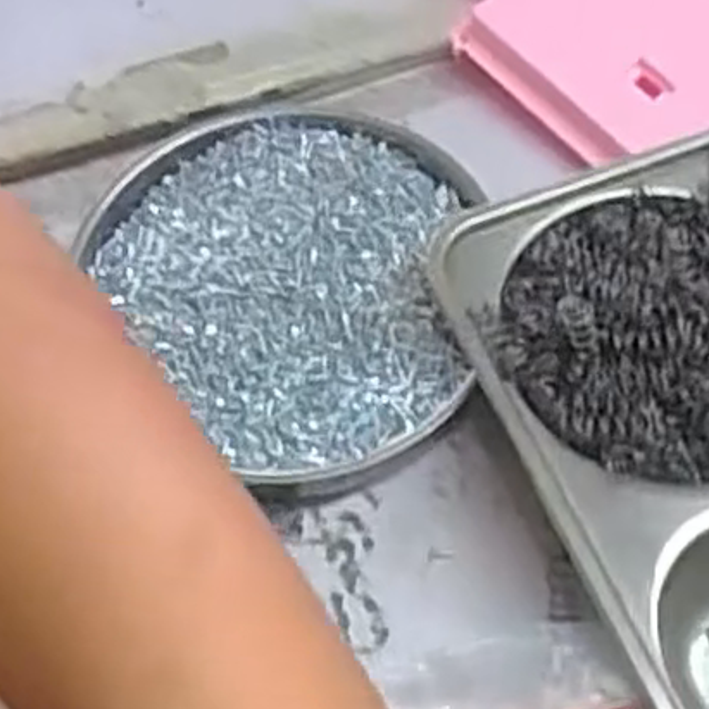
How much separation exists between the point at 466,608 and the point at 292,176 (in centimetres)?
15.1

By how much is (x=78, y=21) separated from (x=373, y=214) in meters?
0.148

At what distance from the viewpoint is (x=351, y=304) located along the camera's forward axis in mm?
380

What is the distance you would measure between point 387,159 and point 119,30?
0.406 feet

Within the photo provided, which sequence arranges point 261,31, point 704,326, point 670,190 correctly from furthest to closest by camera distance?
point 261,31
point 670,190
point 704,326

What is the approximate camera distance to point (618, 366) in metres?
0.328

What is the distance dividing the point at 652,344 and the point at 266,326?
121 millimetres

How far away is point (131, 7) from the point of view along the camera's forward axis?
0.453 m

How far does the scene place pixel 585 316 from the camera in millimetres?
338

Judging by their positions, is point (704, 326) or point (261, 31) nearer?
point (704, 326)

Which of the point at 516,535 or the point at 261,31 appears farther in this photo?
the point at 261,31

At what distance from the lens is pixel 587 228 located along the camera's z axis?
356 mm

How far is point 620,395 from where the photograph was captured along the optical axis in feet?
1.060

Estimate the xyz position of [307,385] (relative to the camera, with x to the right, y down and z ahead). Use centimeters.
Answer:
(-1.4, 0.9, 37.0)

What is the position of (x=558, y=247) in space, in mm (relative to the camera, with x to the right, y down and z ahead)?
(61, -32, 351)

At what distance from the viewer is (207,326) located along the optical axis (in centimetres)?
37.1

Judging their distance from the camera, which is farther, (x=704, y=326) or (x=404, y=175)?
(x=404, y=175)

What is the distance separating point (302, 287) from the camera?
1.257ft

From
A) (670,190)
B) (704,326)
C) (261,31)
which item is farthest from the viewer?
(261,31)

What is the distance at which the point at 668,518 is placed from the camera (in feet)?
1.023

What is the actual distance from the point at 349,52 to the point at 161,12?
76 millimetres

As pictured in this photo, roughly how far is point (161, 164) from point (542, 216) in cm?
13.3

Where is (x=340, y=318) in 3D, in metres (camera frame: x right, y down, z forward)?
(-0.004, -0.012, 0.379)
